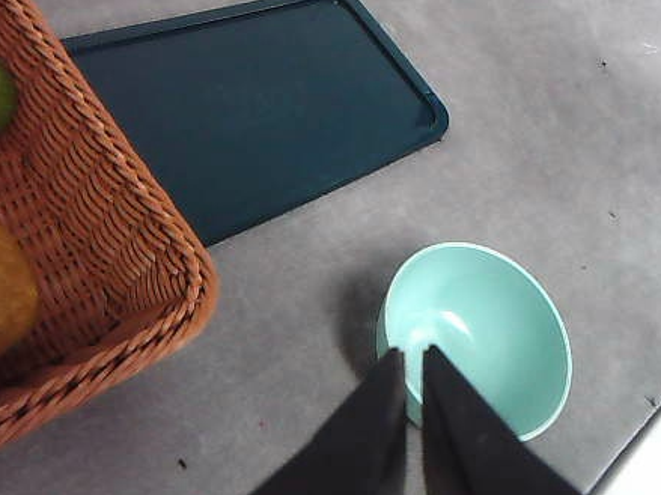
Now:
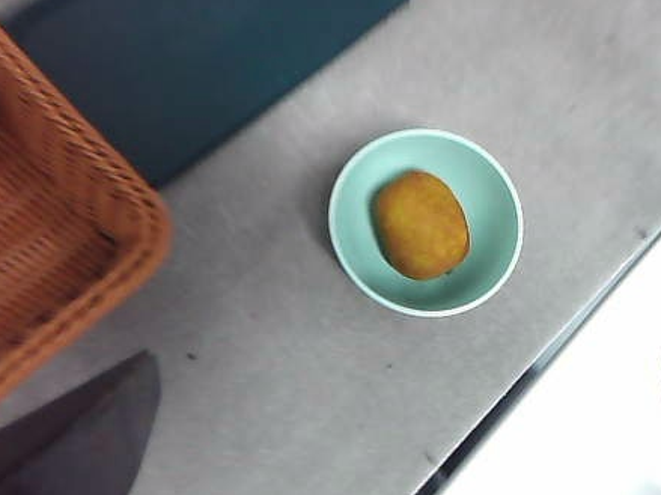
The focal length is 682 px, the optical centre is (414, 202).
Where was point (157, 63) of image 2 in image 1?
[195, 134]
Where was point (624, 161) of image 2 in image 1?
[631, 327]
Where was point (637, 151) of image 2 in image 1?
[641, 319]
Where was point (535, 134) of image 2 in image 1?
[552, 284]
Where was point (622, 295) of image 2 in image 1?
[639, 463]
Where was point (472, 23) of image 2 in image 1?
[495, 171]
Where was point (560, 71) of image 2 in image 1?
[572, 232]
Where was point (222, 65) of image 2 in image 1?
[261, 151]
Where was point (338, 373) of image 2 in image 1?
out of view
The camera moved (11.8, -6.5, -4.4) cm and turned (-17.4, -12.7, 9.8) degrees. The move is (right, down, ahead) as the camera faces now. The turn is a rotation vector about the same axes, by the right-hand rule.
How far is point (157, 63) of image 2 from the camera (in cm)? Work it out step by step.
In image 1: (195, 134)
Lens distortion: small
Corrected for the turn = (195, 134) rotated by (17.4, 12.7, -9.8) degrees = (317, -52)
Parallax in x = 317 − 157 = 160 px
Pixels from centre = 317 − 414 = -97 px
Depth = (focal length × move right − pixels from centre × move ahead) ÷ parallax = (682 × 11.8 − (-97) × (-4.4)) ÷ 160 = (8047.6 − 426.8) ÷ 160 = 7620.8 ÷ 160 = 47.6 cm
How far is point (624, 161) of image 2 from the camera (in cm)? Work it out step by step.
In image 1: (631, 327)
Lens distortion: small
Corrected for the turn = (631, 327) rotated by (17.4, 12.7, -9.8) degrees = (815, 63)
Parallax in x = 815 − 624 = 191 px
Pixels from centre = 815 − 414 = 401 px
Depth = (focal length × move right − pixels from centre × move ahead) ÷ parallax = (682 × 11.8 − 401 × (-4.4)) ÷ 191 = (8047.6 − (-1764.4)) ÷ 191 = 9812 ÷ 191 = 51.4 cm
